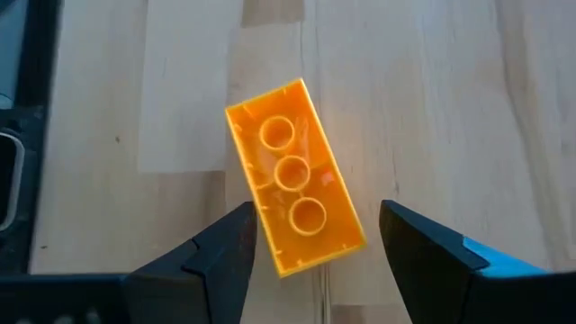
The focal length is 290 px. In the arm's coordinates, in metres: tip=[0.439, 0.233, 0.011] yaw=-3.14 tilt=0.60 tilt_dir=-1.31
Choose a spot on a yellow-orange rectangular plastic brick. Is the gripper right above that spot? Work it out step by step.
Yellow-orange rectangular plastic brick: at (312, 228)
Spot straight below the gripper: (321, 212)
Offset right in the image ≈ -0.002 m
Offset up in the image ≈ -0.006 m
Image right, in the arm's axes = (cos(yaw), sin(yaw)) = (cos(-3.14), sin(-3.14)) = (-1.000, -0.002)
Image up, in the arm's axes = (-sin(yaw), cos(yaw)) = (0.002, -1.000)
Move = offset right · image right + offset up · image up = -0.002 · (-1.000, -0.002) + (-0.006) · (0.002, -1.000) = (0.002, 0.006) m
Goal = tip + move = (0.439, 0.233) + (0.002, 0.006) = (0.441, 0.239) m
Length of the move = √(0.002² + 0.006²) = 0.006 m
Lined up (within 0.02 m)? 0.006 < 0.02, so yes
